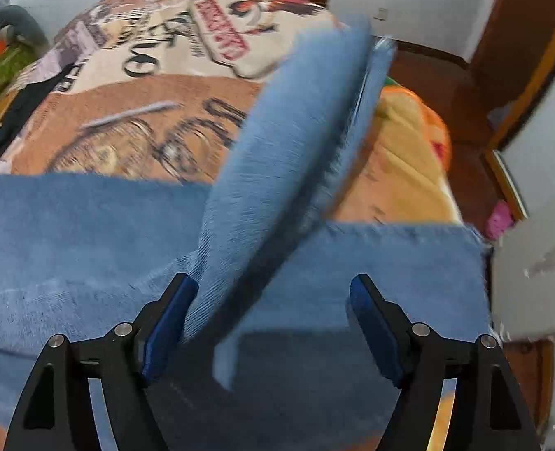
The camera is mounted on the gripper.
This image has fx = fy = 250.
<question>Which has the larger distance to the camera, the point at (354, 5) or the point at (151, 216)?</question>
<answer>The point at (354, 5).</answer>
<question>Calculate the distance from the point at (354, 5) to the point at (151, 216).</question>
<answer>166.4 cm.</answer>
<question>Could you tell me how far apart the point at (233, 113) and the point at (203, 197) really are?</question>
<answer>11.2 cm.</answer>
